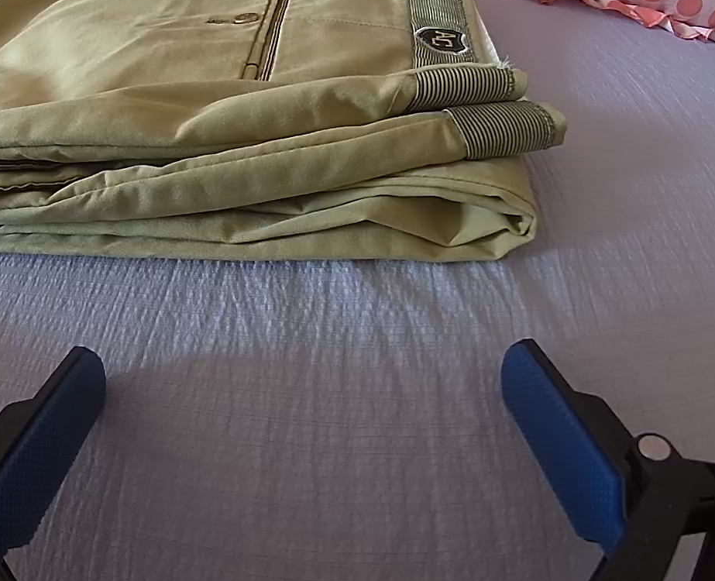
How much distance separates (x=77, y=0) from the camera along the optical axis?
19.6 cm

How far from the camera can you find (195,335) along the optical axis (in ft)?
0.403

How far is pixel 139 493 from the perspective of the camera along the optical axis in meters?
0.097

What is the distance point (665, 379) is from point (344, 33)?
180mm

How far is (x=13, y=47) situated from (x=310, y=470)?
0.248 metres

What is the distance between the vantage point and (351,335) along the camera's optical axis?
12.7cm

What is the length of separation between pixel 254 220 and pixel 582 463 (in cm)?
10.5

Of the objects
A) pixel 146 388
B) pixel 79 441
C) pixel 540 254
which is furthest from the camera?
pixel 540 254

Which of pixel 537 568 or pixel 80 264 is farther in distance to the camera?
pixel 80 264

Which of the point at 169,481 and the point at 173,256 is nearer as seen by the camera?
the point at 169,481

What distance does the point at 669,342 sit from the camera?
5.06 inches

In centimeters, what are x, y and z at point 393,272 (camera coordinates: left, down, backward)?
(-1.1, -0.5, -13.9)

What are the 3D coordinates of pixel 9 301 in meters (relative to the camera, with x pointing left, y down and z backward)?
(0.107, 0.008, -0.120)

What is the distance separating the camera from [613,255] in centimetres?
14.9

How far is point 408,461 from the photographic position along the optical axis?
10.8 centimetres

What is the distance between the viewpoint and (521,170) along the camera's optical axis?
0.142 metres

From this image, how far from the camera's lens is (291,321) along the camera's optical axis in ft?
0.419

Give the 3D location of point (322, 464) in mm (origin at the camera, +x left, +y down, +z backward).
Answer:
(7, 41, -107)

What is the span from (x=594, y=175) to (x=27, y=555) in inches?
8.86

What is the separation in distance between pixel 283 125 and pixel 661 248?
5.60 inches

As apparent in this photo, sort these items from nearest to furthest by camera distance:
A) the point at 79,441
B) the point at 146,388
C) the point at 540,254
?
the point at 79,441, the point at 146,388, the point at 540,254

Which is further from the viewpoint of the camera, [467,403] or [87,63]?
[87,63]

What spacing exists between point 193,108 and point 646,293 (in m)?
0.157
